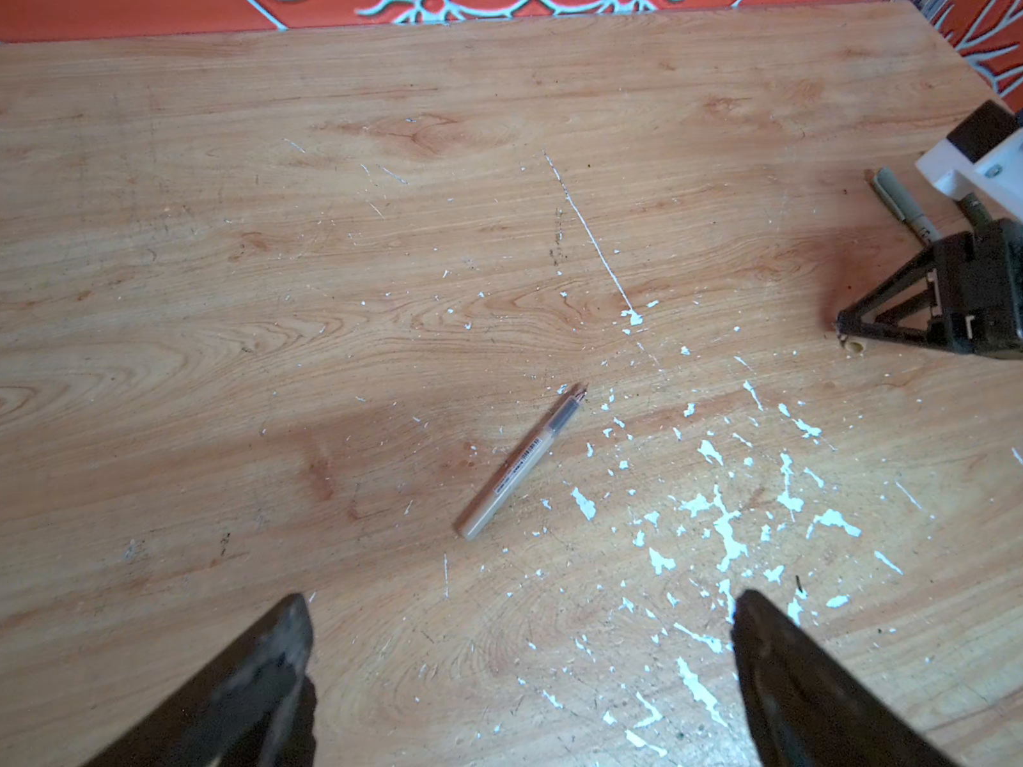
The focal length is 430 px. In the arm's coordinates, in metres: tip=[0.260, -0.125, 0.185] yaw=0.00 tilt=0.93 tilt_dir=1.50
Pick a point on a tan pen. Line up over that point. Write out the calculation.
Tan pen: pixel (539, 440)
Going straight down, the gripper lands at: (485, 604)
Gap right in the image ≈ 0.032 m
Gap up in the image ≈ 0.089 m
Image right, in the arm's axes = (cos(yaw), sin(yaw)) = (cos(0.00), sin(0.00)) = (1.000, 0.000)
Image up, in the arm's axes = (-sin(yaw), cos(yaw)) = (0.000, 1.000)
Move = gap right * image right + gap up * image up = 0.032 * (1.000, 0.000) + 0.089 * (0.000, 1.000) = (0.032, 0.089) m
Target = tip + move = (0.260, -0.125) + (0.032, 0.089) = (0.292, -0.036) m
Distance to move = sqrt(0.032^2 + 0.089^2) = 0.095 m
Lined up to begin with (within 0.02 m)? 0.095 >= 0.02, so no
